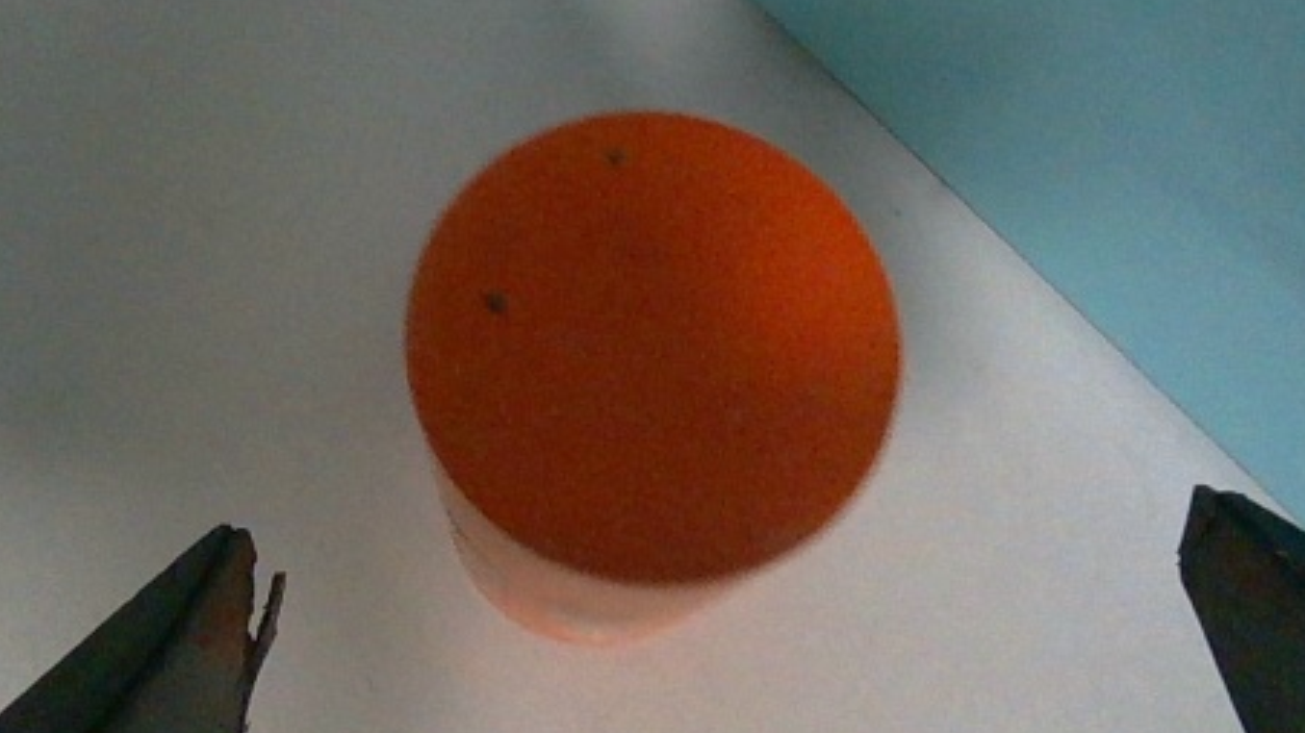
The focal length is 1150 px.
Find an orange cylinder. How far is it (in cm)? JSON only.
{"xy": [653, 344], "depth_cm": 10.3}
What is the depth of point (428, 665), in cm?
17.1
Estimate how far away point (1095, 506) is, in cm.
18.8
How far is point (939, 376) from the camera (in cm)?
19.4
